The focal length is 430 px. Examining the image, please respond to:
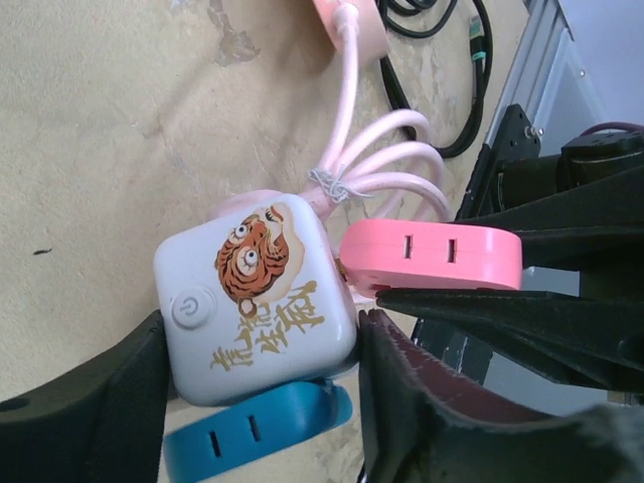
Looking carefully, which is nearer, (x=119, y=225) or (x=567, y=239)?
(x=567, y=239)

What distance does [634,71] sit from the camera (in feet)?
1.939

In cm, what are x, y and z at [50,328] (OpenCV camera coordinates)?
(-12.4, 4.0, 18.9)

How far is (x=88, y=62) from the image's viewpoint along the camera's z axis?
202mm

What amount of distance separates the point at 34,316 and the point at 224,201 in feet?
0.362

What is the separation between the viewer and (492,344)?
0.531 ft

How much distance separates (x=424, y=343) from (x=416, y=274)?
0.848 ft

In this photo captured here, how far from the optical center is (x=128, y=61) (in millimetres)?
215

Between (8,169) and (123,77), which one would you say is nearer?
(8,169)

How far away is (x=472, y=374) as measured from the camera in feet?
1.336

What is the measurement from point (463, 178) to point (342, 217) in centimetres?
17.2

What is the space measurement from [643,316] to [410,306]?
64mm

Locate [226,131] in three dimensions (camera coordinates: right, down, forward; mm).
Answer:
(-56, -65, 252)

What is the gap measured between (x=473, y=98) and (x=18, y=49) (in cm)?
38.6

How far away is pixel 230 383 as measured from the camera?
0.123 metres

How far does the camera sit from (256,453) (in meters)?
0.115

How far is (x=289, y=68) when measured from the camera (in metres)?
0.283

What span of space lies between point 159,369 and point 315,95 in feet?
0.764

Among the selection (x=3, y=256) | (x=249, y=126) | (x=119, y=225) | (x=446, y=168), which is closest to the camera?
(x=3, y=256)

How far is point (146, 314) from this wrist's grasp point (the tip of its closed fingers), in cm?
10.3

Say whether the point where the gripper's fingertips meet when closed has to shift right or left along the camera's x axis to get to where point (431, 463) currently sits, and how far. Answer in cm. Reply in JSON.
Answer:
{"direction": "right", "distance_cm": 3.6}

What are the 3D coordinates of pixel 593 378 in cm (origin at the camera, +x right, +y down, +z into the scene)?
(9.0, 4.6, 14.8)

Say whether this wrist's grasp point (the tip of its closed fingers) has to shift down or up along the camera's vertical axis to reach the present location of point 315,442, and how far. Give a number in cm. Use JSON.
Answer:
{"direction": "down", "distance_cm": 11.1}

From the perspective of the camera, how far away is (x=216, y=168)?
9.72 inches

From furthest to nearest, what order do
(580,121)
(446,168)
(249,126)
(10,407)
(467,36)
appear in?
(580,121) > (467,36) > (446,168) > (249,126) > (10,407)

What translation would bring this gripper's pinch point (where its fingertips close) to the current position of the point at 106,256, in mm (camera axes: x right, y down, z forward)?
(-90, -18, 58)

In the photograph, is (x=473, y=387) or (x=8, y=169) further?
(x=8, y=169)
